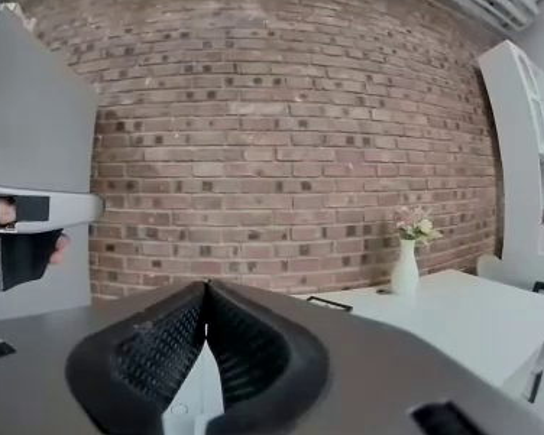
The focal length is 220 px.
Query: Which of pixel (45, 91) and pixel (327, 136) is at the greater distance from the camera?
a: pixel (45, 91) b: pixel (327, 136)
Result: b
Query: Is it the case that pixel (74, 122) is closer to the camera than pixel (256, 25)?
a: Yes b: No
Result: a
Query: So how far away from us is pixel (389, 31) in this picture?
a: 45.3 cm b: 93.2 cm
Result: b
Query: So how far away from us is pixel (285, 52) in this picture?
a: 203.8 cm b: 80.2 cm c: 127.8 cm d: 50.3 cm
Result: b
